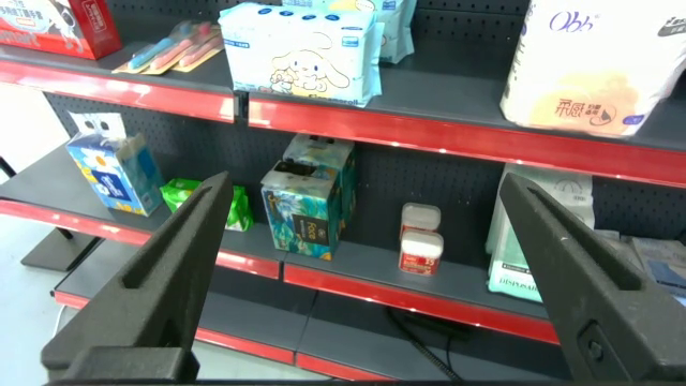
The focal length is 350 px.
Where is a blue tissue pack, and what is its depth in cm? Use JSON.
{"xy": [303, 49], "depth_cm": 43.5}
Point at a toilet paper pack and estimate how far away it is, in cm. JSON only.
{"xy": [596, 69], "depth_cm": 37.7}
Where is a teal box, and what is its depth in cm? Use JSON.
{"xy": [301, 198], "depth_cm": 65.9}
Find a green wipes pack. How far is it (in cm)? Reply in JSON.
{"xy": [177, 191], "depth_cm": 77.4}
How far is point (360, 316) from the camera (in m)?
1.040
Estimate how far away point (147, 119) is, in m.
0.942
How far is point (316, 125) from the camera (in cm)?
48.9
